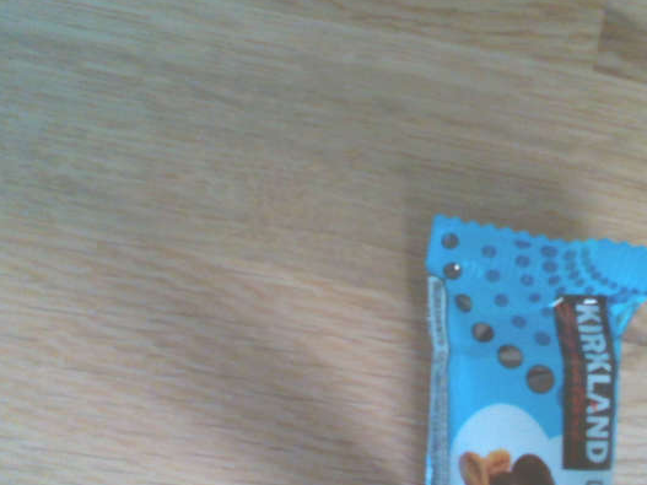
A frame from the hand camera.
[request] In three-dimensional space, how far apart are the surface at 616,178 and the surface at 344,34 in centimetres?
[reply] Approximately 6.1 cm
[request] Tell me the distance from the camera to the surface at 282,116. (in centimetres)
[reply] Approximately 14.8 cm
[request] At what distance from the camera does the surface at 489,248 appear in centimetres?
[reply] Approximately 13.4 cm
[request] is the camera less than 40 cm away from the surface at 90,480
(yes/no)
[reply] Yes
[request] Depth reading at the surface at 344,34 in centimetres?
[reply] Approximately 14.8 cm
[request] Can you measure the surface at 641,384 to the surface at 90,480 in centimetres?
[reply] Approximately 11.0 cm
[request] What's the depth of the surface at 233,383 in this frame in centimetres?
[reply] Approximately 15.0 cm
